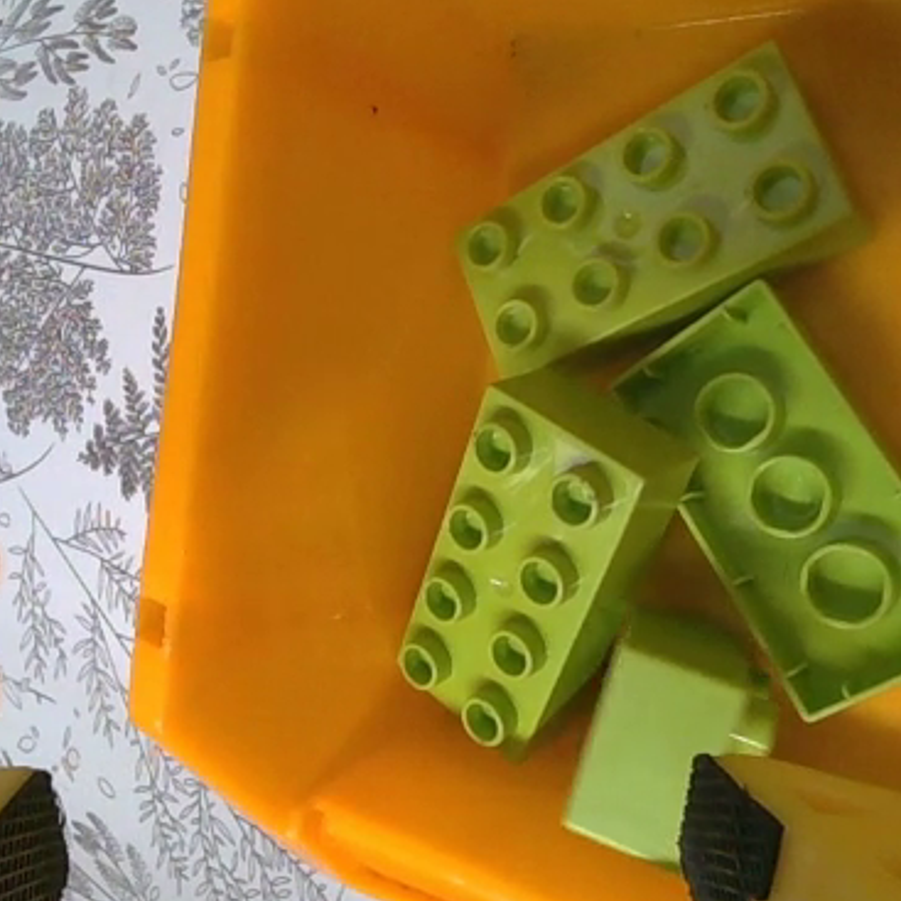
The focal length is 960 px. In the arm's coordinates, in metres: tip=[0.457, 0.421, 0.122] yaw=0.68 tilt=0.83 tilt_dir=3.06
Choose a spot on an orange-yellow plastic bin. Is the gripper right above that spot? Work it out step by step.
Orange-yellow plastic bin: pixel (435, 25)
Going straight down, the gripper lands at: (641, 705)
Offset right in the picture ≈ -0.032 m
Offset up in the picture ≈ 0.119 m
Picture right, in the arm's axes = (cos(yaw), sin(yaw)) = (cos(0.68), sin(0.68)) = (0.778, 0.629)
Picture up, in the arm's axes = (-sin(yaw), cos(yaw)) = (-0.629, 0.778)
Move = offset right × picture right + offset up × picture up = -0.032 × (0.778, 0.629) + 0.119 × (-0.629, 0.778) = (-0.100, 0.072) m
Target = tip + move = (0.457, 0.421) + (-0.100, 0.072) = (0.357, 0.493) m
Length of the move = √((-0.100)² + 0.072²) = 0.123 m
Lined up (within 0.02 m)? 0.123 ≥ 0.02, so no
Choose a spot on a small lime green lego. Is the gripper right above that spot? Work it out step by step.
Small lime green lego: pixel (713, 195)
Going straight down, the gripper lands at: (641, 705)
Offset right in the picture ≈ 0.011 m
Offset up in the picture ≈ 0.081 m
Picture right, in the arm's axes = (cos(yaw), sin(yaw)) = (cos(0.68), sin(0.68)) = (0.778, 0.629)
Picture up, in the arm's axes = (-sin(yaw), cos(yaw)) = (-0.629, 0.778)
Move = offset right × picture right + offset up × picture up = 0.011 × (0.778, 0.629) + 0.081 × (-0.629, 0.778) = (-0.042, 0.070) m
Target = tip + move = (0.457, 0.421) + (-0.042, 0.070) = (0.415, 0.491) m
Length of the move = √((-0.042)² + 0.070²) = 0.082 m
Lined up (within 0.02 m)? 0.082 ≥ 0.02, so no
